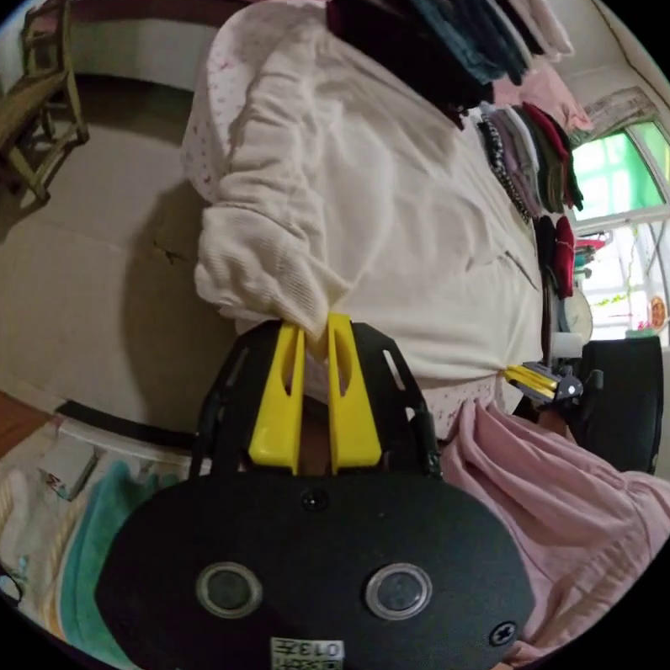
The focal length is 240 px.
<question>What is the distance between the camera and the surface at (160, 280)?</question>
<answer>Maybe 0.813 m.</answer>
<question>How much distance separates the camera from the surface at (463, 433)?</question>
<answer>0.337 m or so.</answer>
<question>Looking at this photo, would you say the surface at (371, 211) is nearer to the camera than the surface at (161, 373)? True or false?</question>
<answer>True.</answer>
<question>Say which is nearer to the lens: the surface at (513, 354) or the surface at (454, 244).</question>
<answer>The surface at (454, 244) is nearer.</answer>
